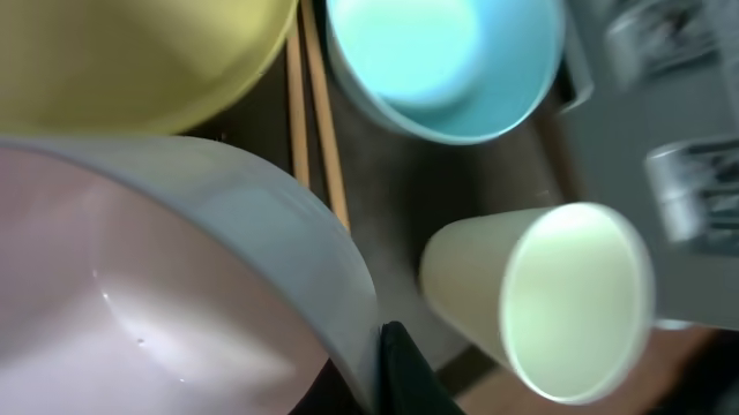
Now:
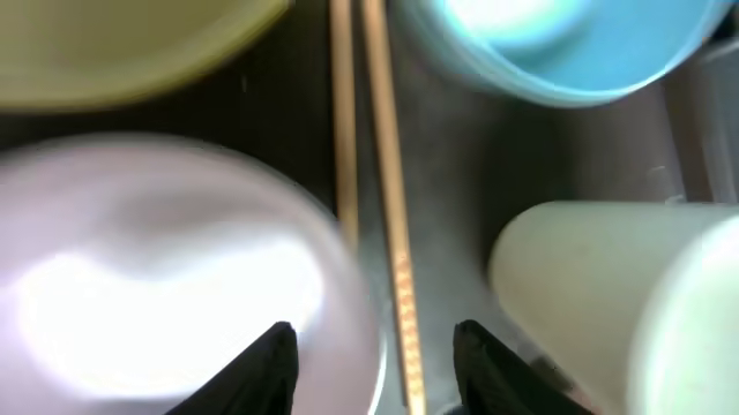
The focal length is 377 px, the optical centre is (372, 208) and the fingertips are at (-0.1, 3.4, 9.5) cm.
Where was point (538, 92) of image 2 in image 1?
[432, 138]
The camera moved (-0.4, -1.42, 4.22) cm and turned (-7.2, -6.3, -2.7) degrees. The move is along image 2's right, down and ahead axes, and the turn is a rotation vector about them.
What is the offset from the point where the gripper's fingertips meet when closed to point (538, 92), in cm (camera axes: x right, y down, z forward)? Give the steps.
Same point in image 1: (432, 138)
Lens distortion: small
Corrected for the turn = (432, 138) rotated by (7.2, 6.3, 2.7) degrees = (483, 89)
Shift in x = 483 - 538 = -55 px
Pixels from centre = 483 - 372 = 111 px
Depth = (focal length * move right - pixels from centre * move ahead) / shift = (377 * (-0.4) - 111 * 4.22) / (-55) = (-150.8 - 468.42) / (-55) = -619.22 / (-55) = 11.3 cm
Right of the camera = (x - centre x) * depth / focal length = (538 - 372) * 11.3 / 377 = 5.0 cm
Down from the camera = (y - centre y) * depth / focal length = (92 - 208) * 11.3 / 377 = -3.5 cm
From the fingertips = (right, down, depth) - fingertips = (5.0, -3.5, 11.3) - (-0.1, 3.4, 9.5) = (5.1, -6.9, 1.8) cm
Between the fingers? no
